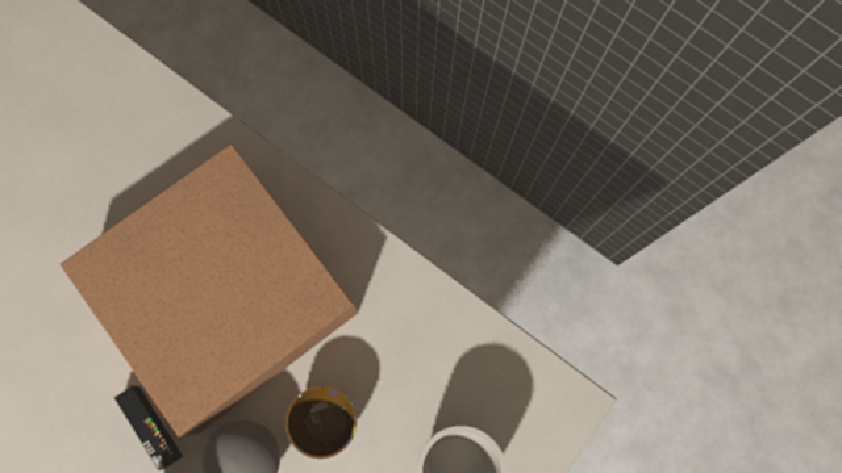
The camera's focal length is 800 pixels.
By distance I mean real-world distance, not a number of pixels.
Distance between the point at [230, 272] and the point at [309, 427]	162 millimetres
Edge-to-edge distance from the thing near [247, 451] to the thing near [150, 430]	27 millimetres
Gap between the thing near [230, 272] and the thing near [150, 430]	19 millimetres
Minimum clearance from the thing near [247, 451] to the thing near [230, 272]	11 millimetres
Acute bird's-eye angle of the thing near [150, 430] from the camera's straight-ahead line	39°
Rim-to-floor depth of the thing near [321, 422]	44 millimetres
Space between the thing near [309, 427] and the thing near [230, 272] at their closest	31 millimetres
